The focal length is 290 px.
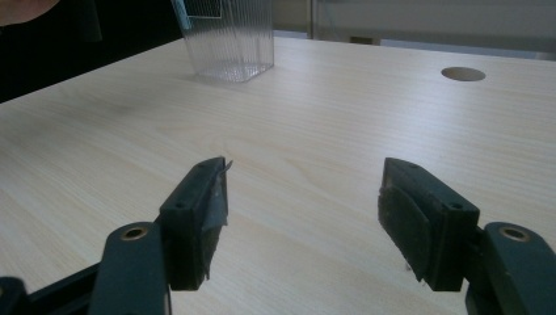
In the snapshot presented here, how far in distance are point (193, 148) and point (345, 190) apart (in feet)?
0.502

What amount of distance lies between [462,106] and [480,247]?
28.5 cm

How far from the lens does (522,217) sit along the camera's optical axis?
0.184 metres

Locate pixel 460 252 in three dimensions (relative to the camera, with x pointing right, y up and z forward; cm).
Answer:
(4.5, -2.3, 6.9)

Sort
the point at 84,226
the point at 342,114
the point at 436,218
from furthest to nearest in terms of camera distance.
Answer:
the point at 342,114, the point at 84,226, the point at 436,218

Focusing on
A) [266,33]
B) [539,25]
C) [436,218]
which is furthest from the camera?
[539,25]

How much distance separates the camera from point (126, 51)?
704 millimetres

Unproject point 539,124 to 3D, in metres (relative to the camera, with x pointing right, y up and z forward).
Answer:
(0.243, 0.031, 0.262)

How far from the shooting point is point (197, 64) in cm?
42.4

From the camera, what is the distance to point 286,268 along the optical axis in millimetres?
171

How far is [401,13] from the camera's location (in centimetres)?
146.4

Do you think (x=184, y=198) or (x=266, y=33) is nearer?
(x=184, y=198)

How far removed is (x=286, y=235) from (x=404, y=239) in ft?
0.375

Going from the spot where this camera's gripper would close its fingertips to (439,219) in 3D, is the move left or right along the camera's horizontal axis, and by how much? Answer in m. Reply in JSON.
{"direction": "right", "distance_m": 0.031}

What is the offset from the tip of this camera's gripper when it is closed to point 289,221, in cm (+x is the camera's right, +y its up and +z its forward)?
(-0.1, -3.8, 8.8)

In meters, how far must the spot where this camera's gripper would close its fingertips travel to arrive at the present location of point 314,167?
0.132

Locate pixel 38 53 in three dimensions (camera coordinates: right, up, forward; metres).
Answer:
(-0.484, 0.211, 0.574)

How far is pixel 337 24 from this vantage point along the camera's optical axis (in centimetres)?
168.0

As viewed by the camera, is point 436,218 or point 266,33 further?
point 266,33

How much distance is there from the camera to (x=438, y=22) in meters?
1.402

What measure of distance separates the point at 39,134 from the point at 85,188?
0.150 m

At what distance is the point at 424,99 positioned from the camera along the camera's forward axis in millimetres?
318

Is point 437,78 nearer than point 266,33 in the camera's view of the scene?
Yes

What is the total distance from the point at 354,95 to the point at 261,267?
242mm

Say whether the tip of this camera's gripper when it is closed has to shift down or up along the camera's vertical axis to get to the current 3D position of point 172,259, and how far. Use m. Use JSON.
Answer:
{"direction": "down", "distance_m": 0.019}

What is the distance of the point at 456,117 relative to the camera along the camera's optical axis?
11.17 inches

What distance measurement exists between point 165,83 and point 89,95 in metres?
0.111
